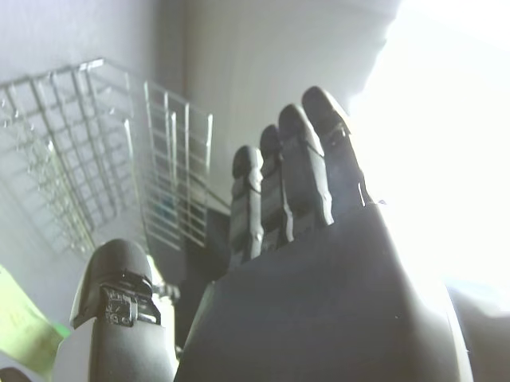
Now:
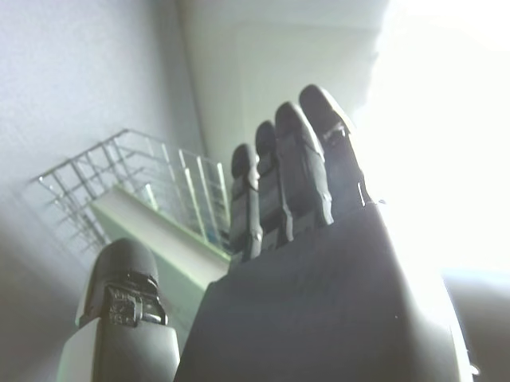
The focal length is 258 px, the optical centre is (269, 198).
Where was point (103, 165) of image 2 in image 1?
[68, 95]
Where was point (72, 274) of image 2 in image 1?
[11, 215]
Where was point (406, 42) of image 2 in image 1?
[414, 36]
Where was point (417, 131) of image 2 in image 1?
[402, 128]
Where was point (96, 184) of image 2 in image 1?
[57, 115]
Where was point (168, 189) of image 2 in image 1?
[138, 141]
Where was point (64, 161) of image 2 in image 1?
[23, 78]
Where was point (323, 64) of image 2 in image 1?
[330, 39]
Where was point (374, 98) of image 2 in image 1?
[372, 86]
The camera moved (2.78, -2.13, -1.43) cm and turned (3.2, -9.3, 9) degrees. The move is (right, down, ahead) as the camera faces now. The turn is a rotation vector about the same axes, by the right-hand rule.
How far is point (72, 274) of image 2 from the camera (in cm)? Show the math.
In image 1: (11, 215)
Lens distortion: too large to triangulate
Estimated depth ~ 32.4 cm
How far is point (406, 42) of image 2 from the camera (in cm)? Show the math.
In image 1: (414, 36)
Lens distortion: small
With the camera's turn undone = (414, 36) rotated by (-3.2, 9.3, -9) degrees = (439, 15)
Disparity in x = 439 - 406 = 33 px
Pixels from centre = 439 - 269 = 170 px
Depth = (focal length * move right - pixels from centre * move ahead) / disparity = (258 * 2.78 - 170 * (-1.43)) / 33 = (717.24 - (-243.1)) / 33 = 960.34 / 33 = 29.1 cm
